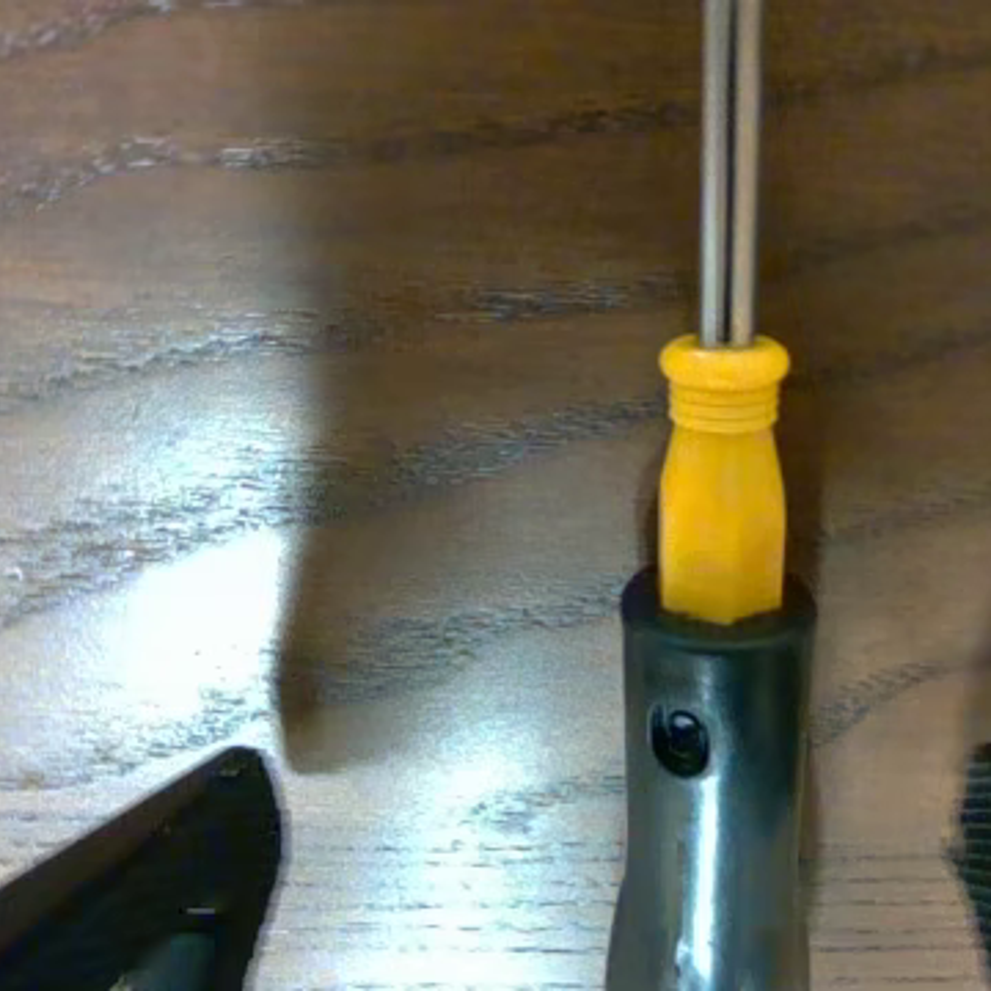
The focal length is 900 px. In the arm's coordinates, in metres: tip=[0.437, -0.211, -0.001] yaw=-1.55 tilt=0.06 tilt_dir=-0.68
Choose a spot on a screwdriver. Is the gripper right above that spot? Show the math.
Screwdriver: at (719, 496)
Spot straight below the gripper: (598, 767)
Offset right in the picture ≈ 0.009 m
Offset up in the picture ≈ 0.039 m
Picture right, in the arm's axes = (cos(yaw), sin(yaw)) = (cos(-1.55), sin(-1.55)) = (0.021, -1.000)
Picture up, in the arm's axes = (-sin(yaw), cos(yaw)) = (1.000, 0.021)
Move = offset right * picture right + offset up * picture up = 0.009 * (0.021, -1.000) + 0.039 * (1.000, 0.021) = (0.039, -0.008) m
New position = tip + move = (0.437, -0.211) + (0.039, -0.008) = (0.476, -0.219) m
Length of the move = sqrt(0.039^2 + (-0.008)^2) = 0.040 m
Lined up (within 0.02 m)? 0.040 >= 0.02, so no
